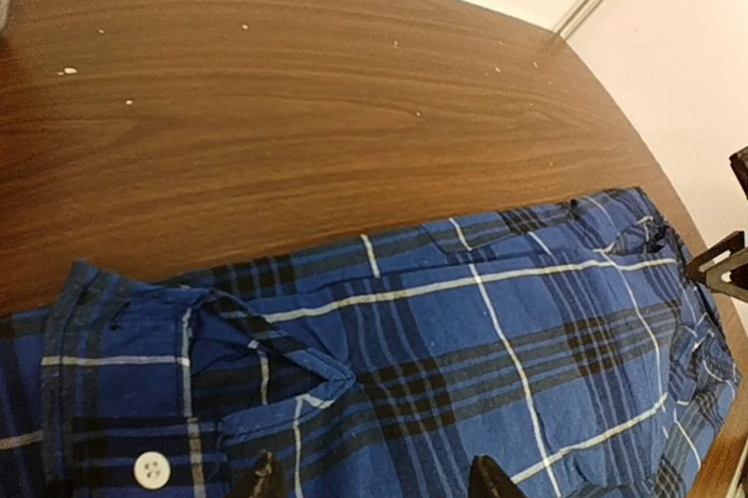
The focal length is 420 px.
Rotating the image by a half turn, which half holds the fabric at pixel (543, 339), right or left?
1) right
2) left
2) left
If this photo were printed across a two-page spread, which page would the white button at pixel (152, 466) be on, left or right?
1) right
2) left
2) left
